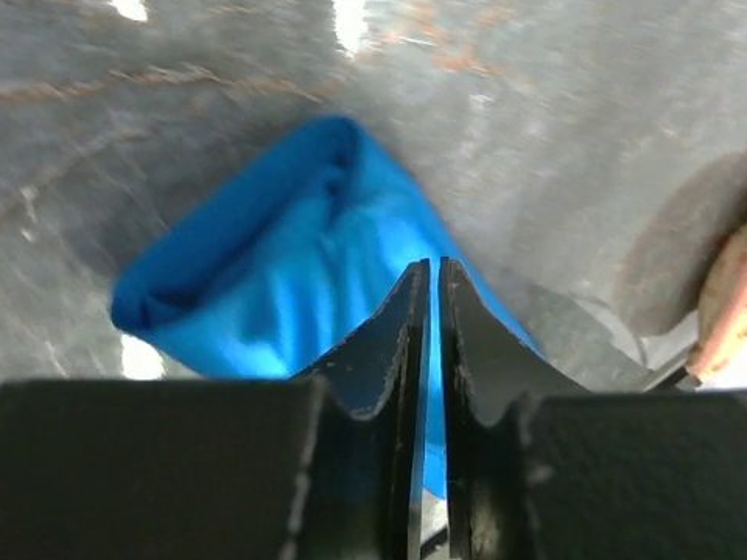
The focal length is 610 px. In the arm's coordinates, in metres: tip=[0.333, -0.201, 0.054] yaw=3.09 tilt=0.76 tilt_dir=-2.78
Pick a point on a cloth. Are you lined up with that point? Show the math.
Cloth: at (298, 249)
Spot straight below the gripper: (393, 242)
Error right in the image: about -0.026 m
Error up in the image: about 0.010 m
Image right, in the arm's axes = (cos(yaw), sin(yaw)) = (cos(3.09), sin(3.09)) = (-0.999, 0.052)
Image up, in the arm's axes = (-sin(yaw), cos(yaw)) = (-0.052, -0.999)
Move = error right * image right + error up * image up = -0.026 * (-0.999, 0.052) + 0.010 * (-0.052, -0.999) = (0.025, -0.011) m
New position = tip + move = (0.333, -0.201) + (0.025, -0.011) = (0.358, -0.212) m
Distance to move = sqrt(0.025^2 + (-0.011)^2) = 0.027 m
Lined up (within 0.02 m)? 0.027 >= 0.02, so no
